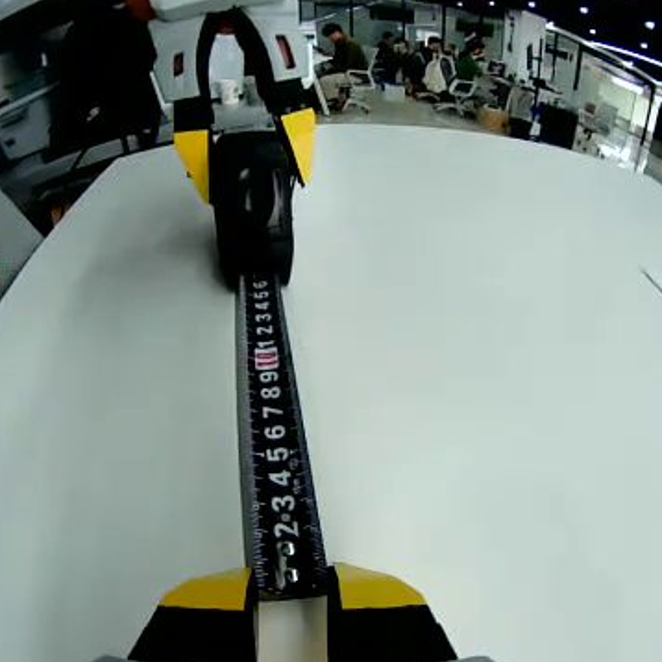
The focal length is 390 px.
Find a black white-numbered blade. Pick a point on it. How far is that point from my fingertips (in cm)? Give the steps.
Where the fingertips would meet: pixel (294, 564), depth ≈ 12.5 cm
Black white-numbered blade: pixel (287, 550), depth ≈ 11.5 cm
Ahead = object depth − fingertip depth = 11.5 − 12.5 = -1.0 cm
Right of the fingertips ≈ -0.3 cm
Down from the fingertips ≈ -1.1 cm
Total distance = √(ahead² + right² + down²) = √((-1.0)² + (-0.3)² + (-1.1)²) = 1.5 cm
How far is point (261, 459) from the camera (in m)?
0.14
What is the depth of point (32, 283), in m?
0.27
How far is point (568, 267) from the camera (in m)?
0.24
